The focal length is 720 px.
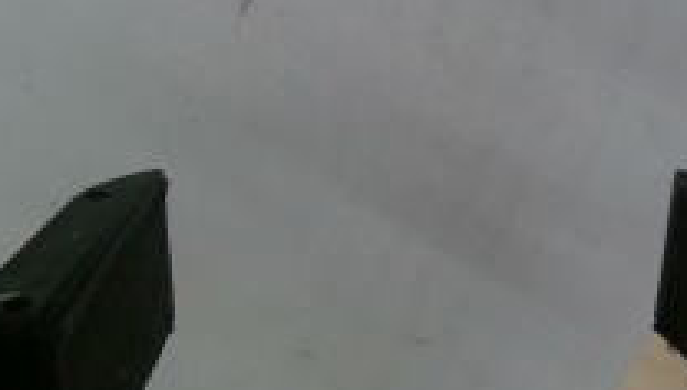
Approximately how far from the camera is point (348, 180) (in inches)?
6.56

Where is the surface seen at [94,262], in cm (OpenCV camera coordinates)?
(-2.7, 0.7, 7.7)

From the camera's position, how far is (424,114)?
163 millimetres

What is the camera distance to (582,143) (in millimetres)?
159

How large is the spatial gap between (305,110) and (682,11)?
8.6 cm

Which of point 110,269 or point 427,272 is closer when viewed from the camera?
point 110,269

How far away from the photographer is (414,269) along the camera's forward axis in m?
0.167

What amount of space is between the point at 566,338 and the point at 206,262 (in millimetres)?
86

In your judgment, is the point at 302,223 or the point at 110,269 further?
the point at 302,223

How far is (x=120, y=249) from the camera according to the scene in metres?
0.083

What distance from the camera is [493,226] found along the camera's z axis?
0.164m

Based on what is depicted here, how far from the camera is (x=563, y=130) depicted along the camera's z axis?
160 mm

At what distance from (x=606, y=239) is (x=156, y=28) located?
0.375 ft

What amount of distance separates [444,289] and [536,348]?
2.5 cm

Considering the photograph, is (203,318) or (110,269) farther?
(203,318)

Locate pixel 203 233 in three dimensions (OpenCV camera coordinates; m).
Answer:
(-0.033, 0.009, 0.172)

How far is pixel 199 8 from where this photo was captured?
16.6 cm

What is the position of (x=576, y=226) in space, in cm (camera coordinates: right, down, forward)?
(5.3, 0.7, 16.2)

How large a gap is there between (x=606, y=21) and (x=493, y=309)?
0.227ft

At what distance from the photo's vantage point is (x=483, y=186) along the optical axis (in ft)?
0.535
